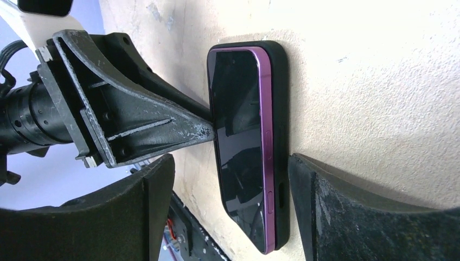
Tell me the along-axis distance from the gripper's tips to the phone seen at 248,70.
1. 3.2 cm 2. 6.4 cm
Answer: 1
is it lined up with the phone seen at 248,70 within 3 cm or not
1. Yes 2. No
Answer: 2
